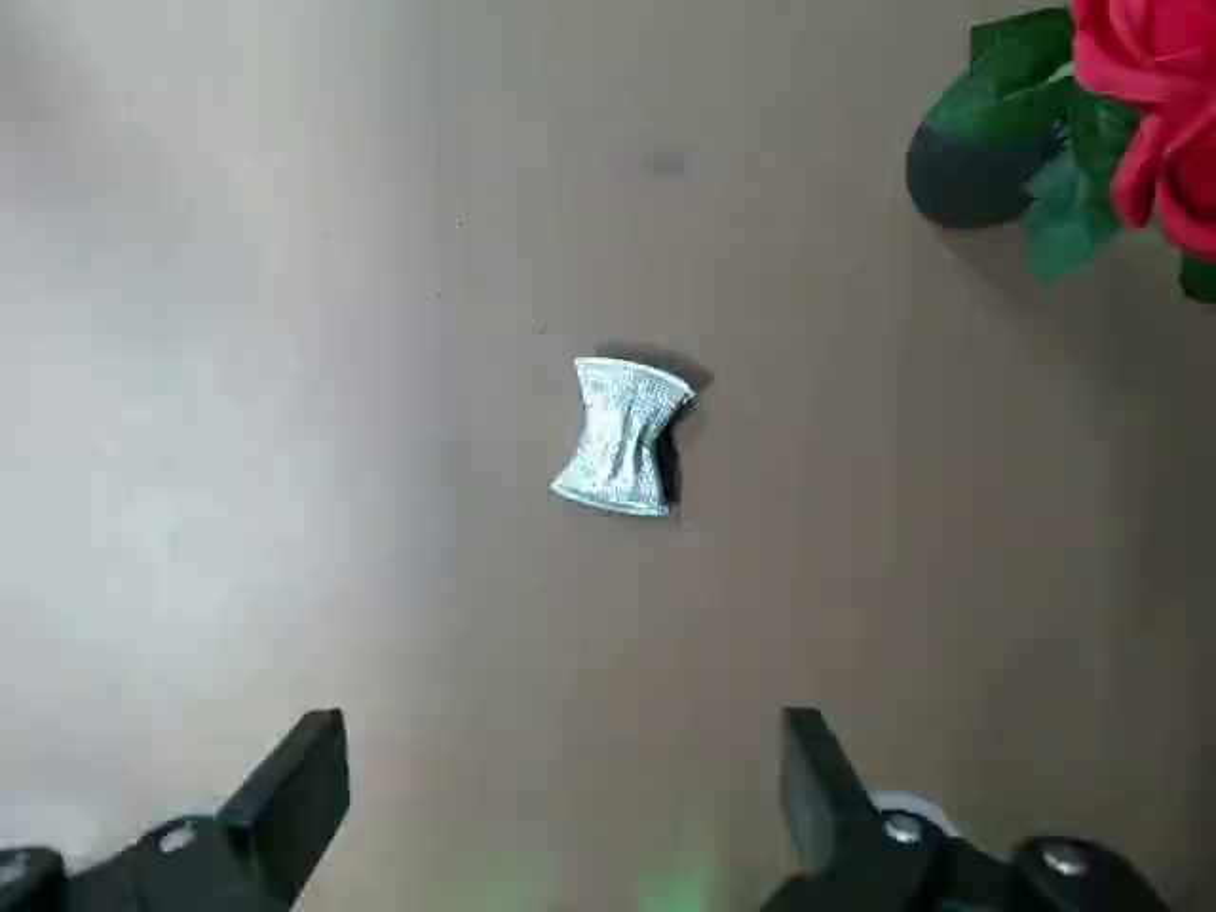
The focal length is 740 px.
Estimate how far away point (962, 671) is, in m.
0.62
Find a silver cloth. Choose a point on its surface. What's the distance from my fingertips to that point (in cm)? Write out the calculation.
Where the fingertips would meet: at (570, 717), depth ≈ 15.6 cm
Silver cloth: at (631, 399), depth ≈ 56.0 cm
Forward = object depth - fingertip depth = 56.0 - 15.6 = 40.4 cm
Right of the fingertips ≈ 2.5 cm
Down from the fingertips ≈ -10.0 cm
Total distance = √(forward² + right² + down²) = √(40.4² + 2.5² + (-10.0)²) = 41.7 cm
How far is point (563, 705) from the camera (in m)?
0.63
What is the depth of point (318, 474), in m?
0.60
